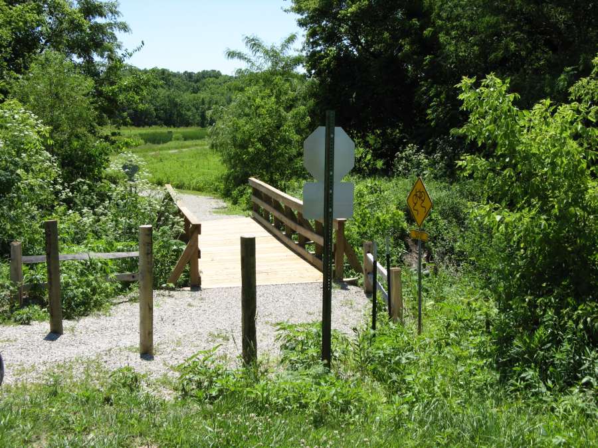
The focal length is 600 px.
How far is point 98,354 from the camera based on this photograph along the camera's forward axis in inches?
253

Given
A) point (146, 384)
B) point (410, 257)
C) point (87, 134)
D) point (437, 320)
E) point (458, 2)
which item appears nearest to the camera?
point (146, 384)

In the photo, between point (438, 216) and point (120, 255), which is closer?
point (120, 255)

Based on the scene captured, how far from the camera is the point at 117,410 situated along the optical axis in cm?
452

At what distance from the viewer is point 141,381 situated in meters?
5.66

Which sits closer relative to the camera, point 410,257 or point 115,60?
point 410,257

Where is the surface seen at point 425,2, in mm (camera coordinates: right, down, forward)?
(5207, -9103, 24734)

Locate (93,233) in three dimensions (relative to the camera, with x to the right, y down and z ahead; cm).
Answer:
(-359, 17, 1050)

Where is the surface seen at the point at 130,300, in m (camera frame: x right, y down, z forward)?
(-2.54, 1.15, 9.06)

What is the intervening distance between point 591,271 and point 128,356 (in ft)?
16.6

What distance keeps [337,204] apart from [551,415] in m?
2.52

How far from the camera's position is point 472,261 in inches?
438

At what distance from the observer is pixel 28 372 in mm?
5867

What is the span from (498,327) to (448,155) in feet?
50.0

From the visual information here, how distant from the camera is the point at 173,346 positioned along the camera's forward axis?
701cm

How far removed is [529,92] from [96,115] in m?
13.2

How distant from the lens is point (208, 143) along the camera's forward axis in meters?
29.2

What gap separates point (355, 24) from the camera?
92.1ft

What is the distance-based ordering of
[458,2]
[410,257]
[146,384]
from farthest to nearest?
[458,2]
[410,257]
[146,384]

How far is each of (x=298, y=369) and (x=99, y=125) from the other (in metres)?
18.0

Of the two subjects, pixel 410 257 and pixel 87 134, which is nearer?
pixel 410 257

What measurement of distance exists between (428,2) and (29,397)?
2365 centimetres

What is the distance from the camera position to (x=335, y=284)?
1006 cm
